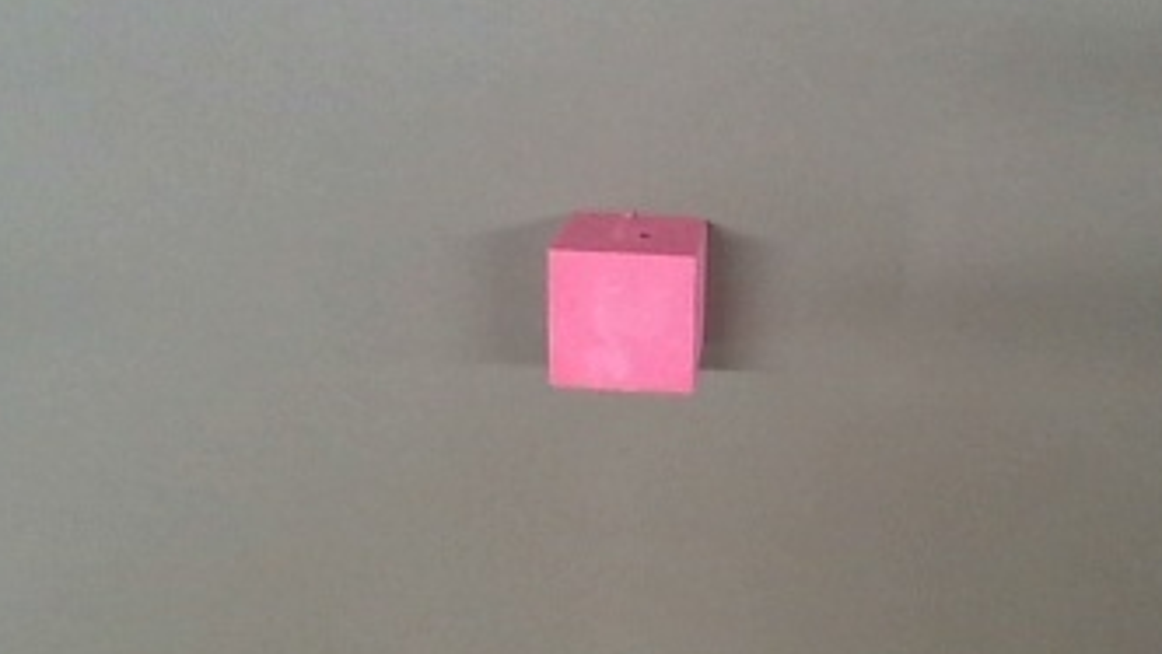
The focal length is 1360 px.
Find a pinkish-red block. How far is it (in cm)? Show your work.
Location: (621, 271)
Endpoints: (628, 215), (628, 389)
Size in pixels = 389 - 215 = 174 px
True size ≈ 7.6 cm
Depth = focal length × true size / size in pixels = 1360 × 7.6 / 174 = 59.4 cm
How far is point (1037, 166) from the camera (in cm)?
58.1
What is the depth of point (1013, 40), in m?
0.57
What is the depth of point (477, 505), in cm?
64.2
